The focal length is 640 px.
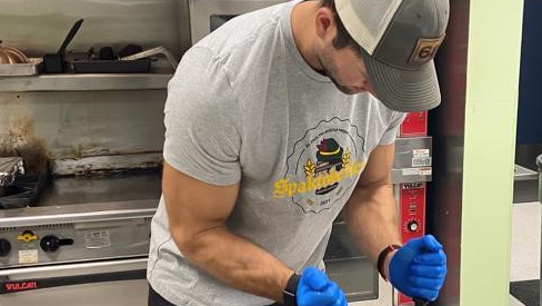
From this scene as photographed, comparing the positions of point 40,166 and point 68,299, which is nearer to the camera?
point 68,299

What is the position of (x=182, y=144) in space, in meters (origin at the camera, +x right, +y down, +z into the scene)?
(-0.18, -0.02, 1.35)

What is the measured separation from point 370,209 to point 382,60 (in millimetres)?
620

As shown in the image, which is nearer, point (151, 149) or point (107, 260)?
point (107, 260)

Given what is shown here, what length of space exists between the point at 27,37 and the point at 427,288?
2.41 m

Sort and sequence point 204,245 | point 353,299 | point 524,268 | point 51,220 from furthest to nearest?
1. point 524,268
2. point 353,299
3. point 51,220
4. point 204,245

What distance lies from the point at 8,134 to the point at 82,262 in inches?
35.9

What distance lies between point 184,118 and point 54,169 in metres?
2.03

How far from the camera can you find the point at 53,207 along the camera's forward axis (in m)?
2.57

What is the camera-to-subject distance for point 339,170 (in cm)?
146

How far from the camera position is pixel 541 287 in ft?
10.4

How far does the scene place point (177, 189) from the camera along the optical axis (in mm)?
1412

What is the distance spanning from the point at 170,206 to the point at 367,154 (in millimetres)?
469

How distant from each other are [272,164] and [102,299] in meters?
1.47

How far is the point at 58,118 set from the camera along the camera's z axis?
3.17m

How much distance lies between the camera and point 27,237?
2.50 meters

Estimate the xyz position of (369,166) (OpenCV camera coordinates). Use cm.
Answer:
(26, 3, 167)

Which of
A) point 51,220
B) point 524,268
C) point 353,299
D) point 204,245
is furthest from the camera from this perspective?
point 524,268

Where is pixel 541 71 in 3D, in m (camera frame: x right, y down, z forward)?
(2.61, -0.78, 6.07)

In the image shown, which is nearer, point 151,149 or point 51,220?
point 51,220

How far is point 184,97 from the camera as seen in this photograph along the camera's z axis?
1.33 metres

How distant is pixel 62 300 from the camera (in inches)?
101

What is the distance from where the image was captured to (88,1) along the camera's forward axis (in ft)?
10.3
